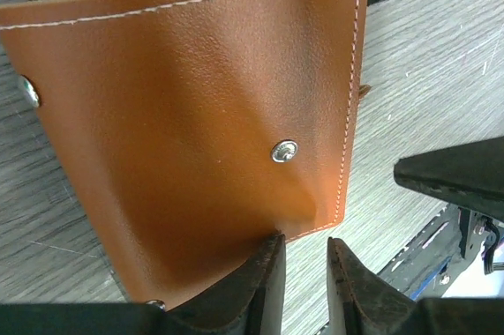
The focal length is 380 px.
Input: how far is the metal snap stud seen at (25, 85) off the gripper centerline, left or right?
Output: 5.5 cm to the left, approximately.
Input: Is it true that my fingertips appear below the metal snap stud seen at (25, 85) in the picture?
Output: Yes.
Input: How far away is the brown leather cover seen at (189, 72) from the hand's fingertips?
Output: I'd put it at 8.2 cm.
